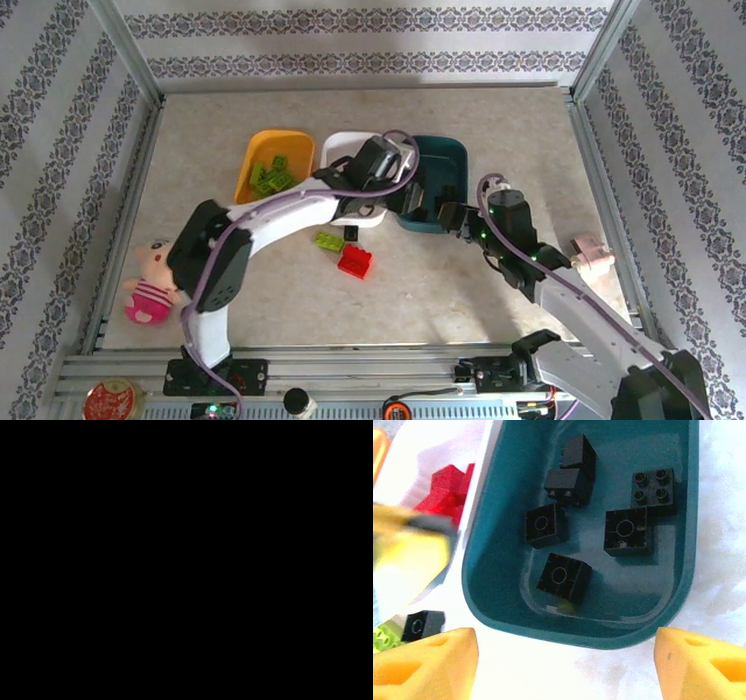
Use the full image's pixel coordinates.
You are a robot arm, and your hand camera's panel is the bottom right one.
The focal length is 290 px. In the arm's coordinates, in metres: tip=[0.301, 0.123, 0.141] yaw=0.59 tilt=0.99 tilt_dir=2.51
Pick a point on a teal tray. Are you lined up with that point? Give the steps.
Teal tray: at (682, 463)
Spot straight below the gripper: (626, 653)
Error right in the image ≈ 0.044 m
Error up in the image ≈ 0.144 m
Image right, in the arm's axes = (cos(yaw), sin(yaw)) = (cos(0.59), sin(0.59)) = (0.831, 0.556)
Image up, in the arm's axes = (-sin(yaw), cos(yaw)) = (-0.556, 0.831)
Move = error right · image right + error up · image up = 0.044 · (0.831, 0.556) + 0.144 · (-0.556, 0.831) = (-0.043, 0.144) m
New position = tip + move = (0.301, 0.123) + (-0.043, 0.144) = (0.258, 0.267) m
Length of the move = √((-0.043)² + 0.144²) = 0.150 m
Lined up (within 0.02 m)? 0.150 ≥ 0.02, so no
